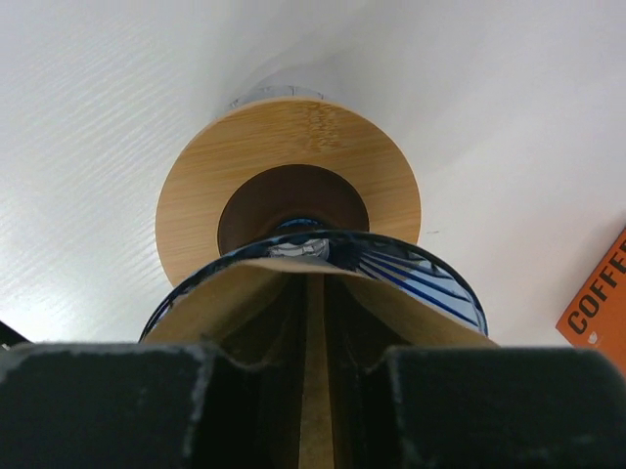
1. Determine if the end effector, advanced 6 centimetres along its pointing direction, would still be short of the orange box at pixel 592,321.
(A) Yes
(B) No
A
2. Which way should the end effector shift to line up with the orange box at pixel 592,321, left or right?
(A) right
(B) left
A
